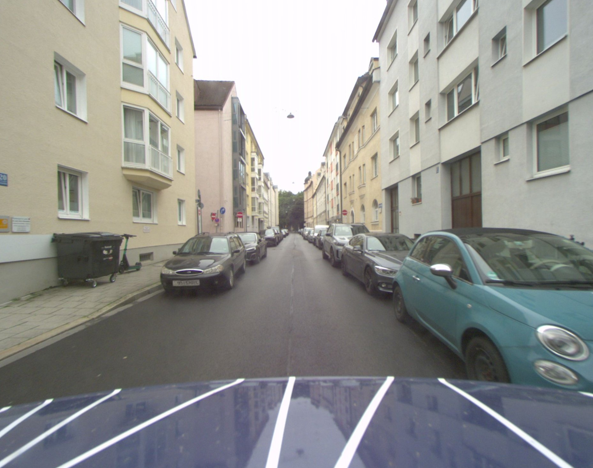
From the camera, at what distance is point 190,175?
1658cm

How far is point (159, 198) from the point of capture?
41.5 feet

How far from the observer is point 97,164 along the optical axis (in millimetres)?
8654

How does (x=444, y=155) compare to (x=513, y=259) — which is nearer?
(x=513, y=259)

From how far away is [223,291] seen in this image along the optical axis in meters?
7.11

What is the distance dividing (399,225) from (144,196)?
13.4 meters

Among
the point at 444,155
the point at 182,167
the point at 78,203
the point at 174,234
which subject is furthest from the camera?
the point at 182,167

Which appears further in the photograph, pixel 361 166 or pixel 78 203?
pixel 361 166

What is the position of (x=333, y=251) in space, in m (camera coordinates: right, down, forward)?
(1.42, 0.67, 11.21)

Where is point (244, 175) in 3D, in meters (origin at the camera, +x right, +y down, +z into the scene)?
(-5.38, -5.99, 29.79)

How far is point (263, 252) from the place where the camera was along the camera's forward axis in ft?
47.5

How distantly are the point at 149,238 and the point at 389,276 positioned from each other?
9.70 metres

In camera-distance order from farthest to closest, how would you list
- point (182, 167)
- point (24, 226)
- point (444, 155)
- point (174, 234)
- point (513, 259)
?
point (182, 167)
point (174, 234)
point (444, 155)
point (24, 226)
point (513, 259)

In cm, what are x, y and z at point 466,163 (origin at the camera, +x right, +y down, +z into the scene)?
(603, -252, 1038)

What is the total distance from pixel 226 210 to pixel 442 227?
660 inches

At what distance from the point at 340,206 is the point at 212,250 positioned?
28.8 metres

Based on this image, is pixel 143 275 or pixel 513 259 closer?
pixel 513 259

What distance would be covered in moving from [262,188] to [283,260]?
33.2 m

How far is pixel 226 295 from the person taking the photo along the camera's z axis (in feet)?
24.2

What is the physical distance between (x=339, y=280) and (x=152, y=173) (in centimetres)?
779

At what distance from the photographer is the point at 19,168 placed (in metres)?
6.16

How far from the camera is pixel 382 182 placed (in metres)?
18.7

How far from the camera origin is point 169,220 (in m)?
13.6
